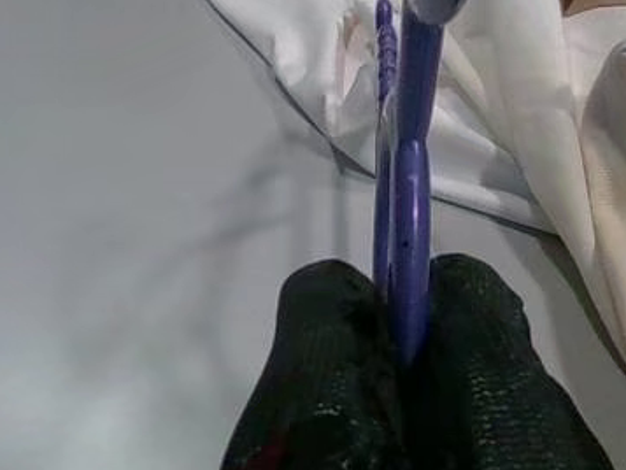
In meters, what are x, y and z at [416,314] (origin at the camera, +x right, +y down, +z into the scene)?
(0.012, 0.009, 0.080)

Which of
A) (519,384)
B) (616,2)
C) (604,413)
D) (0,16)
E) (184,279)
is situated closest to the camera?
(519,384)

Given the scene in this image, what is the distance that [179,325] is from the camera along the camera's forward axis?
219 mm

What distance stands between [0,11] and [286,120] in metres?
0.186

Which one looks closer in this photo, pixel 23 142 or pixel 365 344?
pixel 365 344

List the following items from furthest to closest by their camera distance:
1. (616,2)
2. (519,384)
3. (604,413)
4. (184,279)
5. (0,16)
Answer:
(0,16)
(616,2)
(184,279)
(604,413)
(519,384)

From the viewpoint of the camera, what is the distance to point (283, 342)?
0.078m

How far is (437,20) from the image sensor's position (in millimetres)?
71

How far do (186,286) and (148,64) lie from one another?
0.157m

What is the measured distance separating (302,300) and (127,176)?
0.207m

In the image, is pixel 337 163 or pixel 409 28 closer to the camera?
pixel 409 28

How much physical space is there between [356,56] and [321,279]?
0.843 feet

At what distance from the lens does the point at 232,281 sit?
23.4cm

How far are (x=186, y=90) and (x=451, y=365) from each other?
279mm

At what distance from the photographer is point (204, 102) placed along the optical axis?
0.319 m

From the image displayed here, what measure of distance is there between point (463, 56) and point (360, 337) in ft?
0.780

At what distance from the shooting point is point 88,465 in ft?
0.598

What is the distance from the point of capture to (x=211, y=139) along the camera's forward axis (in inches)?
11.69

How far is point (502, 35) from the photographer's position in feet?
0.897

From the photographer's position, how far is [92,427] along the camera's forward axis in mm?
191

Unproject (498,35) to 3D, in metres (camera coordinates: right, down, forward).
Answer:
(0.073, -0.078, 0.275)

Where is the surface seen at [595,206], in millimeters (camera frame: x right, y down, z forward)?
(90, -9, 225)

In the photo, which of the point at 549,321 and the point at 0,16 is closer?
the point at 549,321
